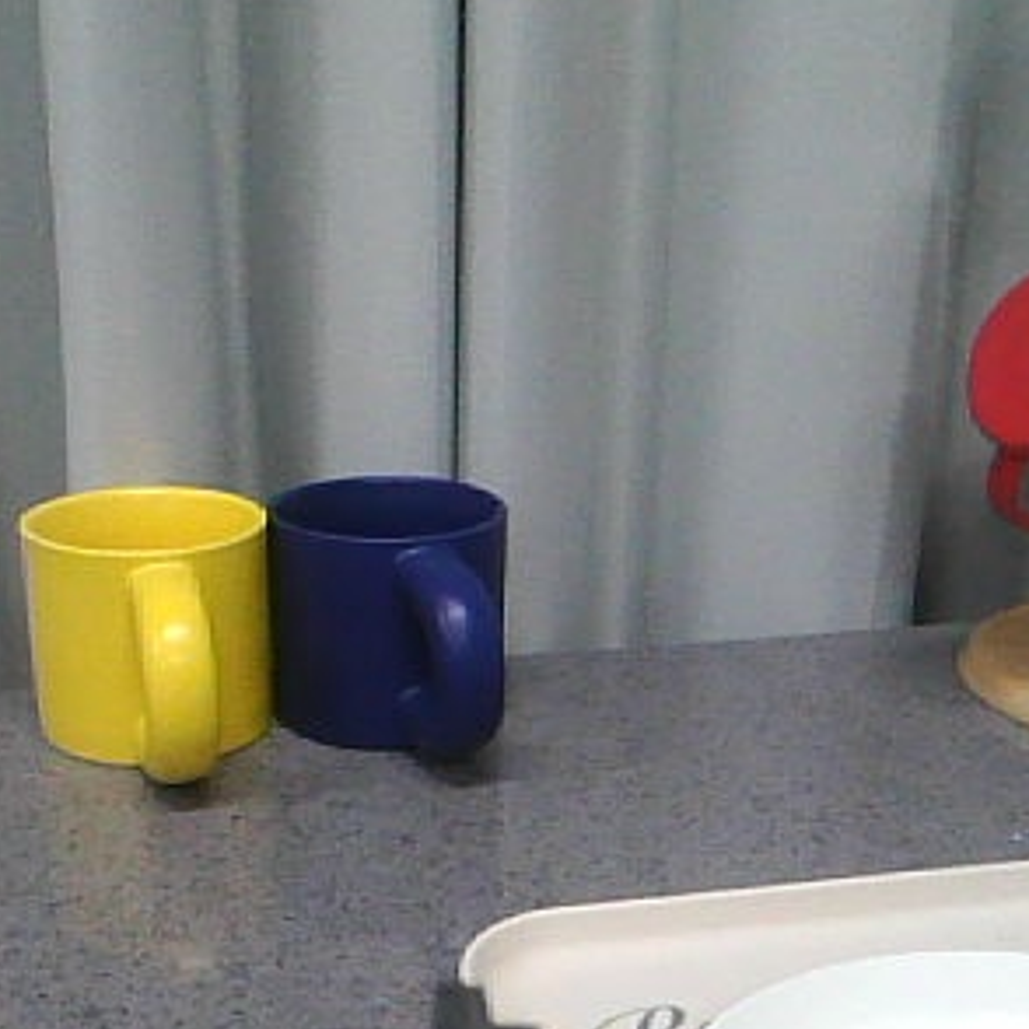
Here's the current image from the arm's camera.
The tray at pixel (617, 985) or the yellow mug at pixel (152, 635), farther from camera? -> Farther: the yellow mug
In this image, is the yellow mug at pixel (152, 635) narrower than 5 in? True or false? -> True
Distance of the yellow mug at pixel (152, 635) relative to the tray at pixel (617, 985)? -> Straight line: 7.8 in.
